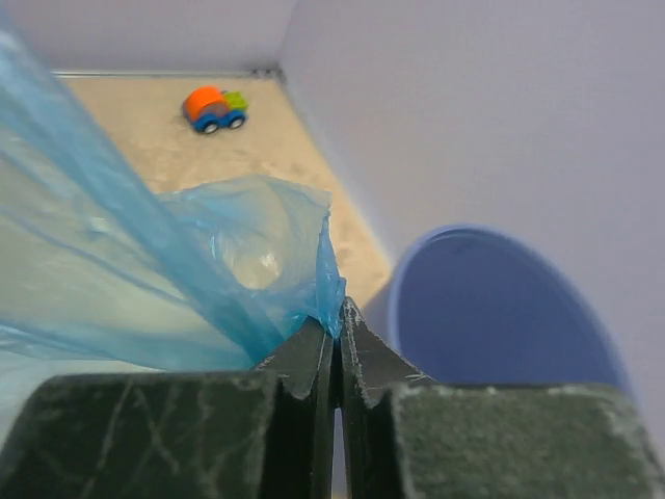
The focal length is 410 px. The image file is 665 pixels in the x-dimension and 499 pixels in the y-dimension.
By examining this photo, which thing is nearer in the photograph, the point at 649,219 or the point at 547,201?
the point at 649,219

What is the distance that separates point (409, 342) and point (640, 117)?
335 millimetres

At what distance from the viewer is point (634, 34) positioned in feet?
1.310

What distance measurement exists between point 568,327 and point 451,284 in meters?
0.115

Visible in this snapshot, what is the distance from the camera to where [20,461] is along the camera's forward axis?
0.030 meters

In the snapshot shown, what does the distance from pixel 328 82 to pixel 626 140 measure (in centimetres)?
49.0

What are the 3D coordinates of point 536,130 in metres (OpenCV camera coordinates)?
(0.236, -0.151, 0.488)

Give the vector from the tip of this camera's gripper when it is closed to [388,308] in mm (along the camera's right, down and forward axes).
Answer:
(35, 19, 141)

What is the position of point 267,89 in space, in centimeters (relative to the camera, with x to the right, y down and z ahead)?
(-14.1, -31.8, 78.2)

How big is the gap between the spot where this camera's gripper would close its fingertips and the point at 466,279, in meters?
0.282

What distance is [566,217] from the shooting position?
1.589 ft

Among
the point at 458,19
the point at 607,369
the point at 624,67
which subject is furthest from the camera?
the point at 458,19

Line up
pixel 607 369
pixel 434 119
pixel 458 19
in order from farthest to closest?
pixel 434 119
pixel 458 19
pixel 607 369

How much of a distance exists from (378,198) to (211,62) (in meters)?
0.413

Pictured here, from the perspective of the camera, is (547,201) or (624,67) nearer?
(624,67)

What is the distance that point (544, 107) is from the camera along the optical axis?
0.475 meters

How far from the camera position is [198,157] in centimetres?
62.9

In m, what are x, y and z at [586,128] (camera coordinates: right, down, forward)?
(0.272, -0.141, 0.448)

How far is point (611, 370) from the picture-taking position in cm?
36.4

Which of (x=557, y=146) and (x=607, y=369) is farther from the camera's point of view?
(x=557, y=146)

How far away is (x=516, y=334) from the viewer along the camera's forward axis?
0.398 metres

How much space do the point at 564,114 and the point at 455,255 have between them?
231 millimetres

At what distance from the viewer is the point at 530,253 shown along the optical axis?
0.388 metres

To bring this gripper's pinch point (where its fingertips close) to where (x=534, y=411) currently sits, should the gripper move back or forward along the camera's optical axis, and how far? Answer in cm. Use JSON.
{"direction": "back", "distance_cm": 11.8}

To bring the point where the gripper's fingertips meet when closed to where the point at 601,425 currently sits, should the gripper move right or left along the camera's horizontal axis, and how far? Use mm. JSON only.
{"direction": "right", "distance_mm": 21}

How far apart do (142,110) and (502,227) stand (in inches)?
22.06

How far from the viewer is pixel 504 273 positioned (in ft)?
1.276
